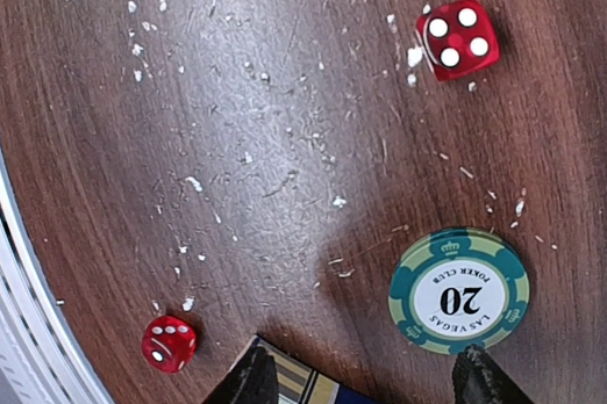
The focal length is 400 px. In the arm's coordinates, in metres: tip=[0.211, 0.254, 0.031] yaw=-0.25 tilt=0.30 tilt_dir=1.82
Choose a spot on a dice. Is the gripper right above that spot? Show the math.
Dice: pixel (457, 35)
Going straight down, the gripper lands at: (375, 320)
Error right in the image ≈ 0.021 m
Error up in the image ≈ 0.081 m
Image right, in the arm's axes = (cos(yaw), sin(yaw)) = (cos(-0.25), sin(-0.25)) = (0.969, -0.247)
Image up, in the arm's axes = (-sin(yaw), cos(yaw)) = (0.247, 0.969)
Move = error right × image right + error up × image up = 0.021 × (0.969, -0.247) + 0.081 × (0.247, 0.969) = (0.040, 0.073) m
New position = tip + move = (0.211, 0.254) + (0.040, 0.073) = (0.251, 0.327) m
Distance to move = √(0.040² + 0.073²) = 0.083 m
Lined up (within 0.02 m)? 0.083 ≥ 0.02, so no
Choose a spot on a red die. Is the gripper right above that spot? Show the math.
Red die: pixel (170, 338)
Going straight down, the gripper lands at: (375, 320)
Error right in the image ≈ -0.072 m
Error up in the image ≈ -0.013 m
Image right, in the arm's axes = (cos(yaw), sin(yaw)) = (cos(-0.25), sin(-0.25)) = (0.969, -0.247)
Image up, in the arm's axes = (-sin(yaw), cos(yaw)) = (0.247, 0.969)
Move = error right × image right + error up × image up = -0.072 × (0.969, -0.247) + (-0.013) × (0.247, 0.969) = (-0.073, 0.005) m
New position = tip + move = (0.211, 0.254) + (-0.073, 0.005) = (0.138, 0.259) m
Distance to move = √((-0.073)² + 0.005²) = 0.073 m
Lined up (within 0.02 m)? 0.073 ≥ 0.02, so no
